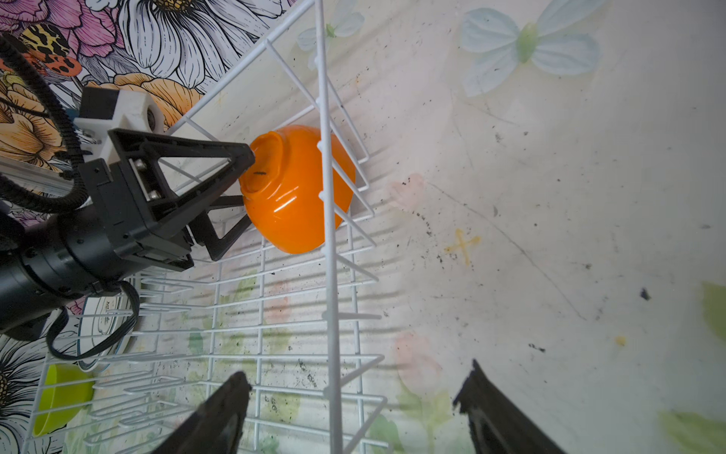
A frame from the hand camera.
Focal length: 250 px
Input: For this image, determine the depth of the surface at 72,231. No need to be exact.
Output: 17 centimetres
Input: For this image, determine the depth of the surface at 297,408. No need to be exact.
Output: 24 centimetres
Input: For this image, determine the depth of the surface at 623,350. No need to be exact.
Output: 14 centimetres
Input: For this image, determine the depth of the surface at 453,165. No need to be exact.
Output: 21 centimetres
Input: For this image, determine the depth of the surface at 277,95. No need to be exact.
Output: 37 centimetres
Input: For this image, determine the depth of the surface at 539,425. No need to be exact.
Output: 15 centimetres
